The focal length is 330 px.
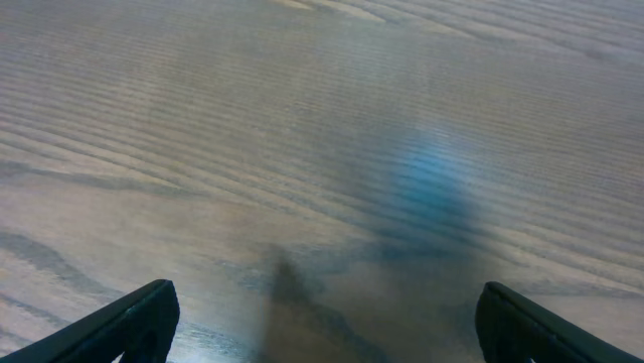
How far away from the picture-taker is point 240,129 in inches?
8.55

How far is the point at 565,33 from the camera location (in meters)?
0.264

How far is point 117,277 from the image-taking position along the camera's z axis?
17.4cm

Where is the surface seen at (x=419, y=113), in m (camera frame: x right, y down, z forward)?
(0.065, -0.047, 0.225)

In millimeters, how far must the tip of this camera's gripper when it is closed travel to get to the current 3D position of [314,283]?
81

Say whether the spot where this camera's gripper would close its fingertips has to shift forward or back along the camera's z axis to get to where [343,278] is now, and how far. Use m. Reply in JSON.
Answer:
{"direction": "forward", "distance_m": 0.080}

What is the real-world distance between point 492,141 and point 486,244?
7.2 cm

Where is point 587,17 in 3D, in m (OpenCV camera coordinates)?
(0.222, -0.139, 0.274)

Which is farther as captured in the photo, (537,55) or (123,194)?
(537,55)

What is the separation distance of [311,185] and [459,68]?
0.148 metres

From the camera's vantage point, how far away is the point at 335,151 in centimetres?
21.0

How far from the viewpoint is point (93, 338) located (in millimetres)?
63

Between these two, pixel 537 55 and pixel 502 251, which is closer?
pixel 502 251

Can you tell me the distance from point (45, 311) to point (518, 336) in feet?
0.695

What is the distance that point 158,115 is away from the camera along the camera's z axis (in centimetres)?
22.2

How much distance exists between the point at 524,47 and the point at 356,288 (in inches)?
9.10

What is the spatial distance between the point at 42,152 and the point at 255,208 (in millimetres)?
145

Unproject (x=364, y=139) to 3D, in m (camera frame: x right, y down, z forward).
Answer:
(0.026, -0.028, 0.215)

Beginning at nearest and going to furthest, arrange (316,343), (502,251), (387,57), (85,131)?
(316,343)
(502,251)
(85,131)
(387,57)

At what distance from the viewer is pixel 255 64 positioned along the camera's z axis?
0.244m

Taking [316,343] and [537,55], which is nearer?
[316,343]

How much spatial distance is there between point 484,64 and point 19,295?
12.91 inches

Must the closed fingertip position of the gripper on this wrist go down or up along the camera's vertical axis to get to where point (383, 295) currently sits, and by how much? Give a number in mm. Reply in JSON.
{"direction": "down", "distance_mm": 26}

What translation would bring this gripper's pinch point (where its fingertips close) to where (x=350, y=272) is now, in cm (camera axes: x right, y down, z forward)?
(1.5, 1.5, 8.1)

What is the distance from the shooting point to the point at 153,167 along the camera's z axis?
0.204 metres

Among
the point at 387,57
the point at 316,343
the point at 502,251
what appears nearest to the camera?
the point at 316,343

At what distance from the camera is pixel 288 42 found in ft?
0.836
